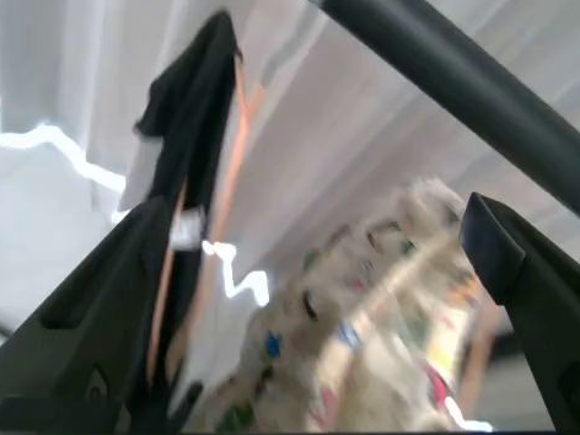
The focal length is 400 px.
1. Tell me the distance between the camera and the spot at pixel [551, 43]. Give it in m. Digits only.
0.634
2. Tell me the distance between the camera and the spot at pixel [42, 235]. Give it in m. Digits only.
1.091
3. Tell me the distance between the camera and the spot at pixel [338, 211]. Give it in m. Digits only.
1.032
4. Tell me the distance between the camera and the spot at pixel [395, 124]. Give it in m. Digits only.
0.811
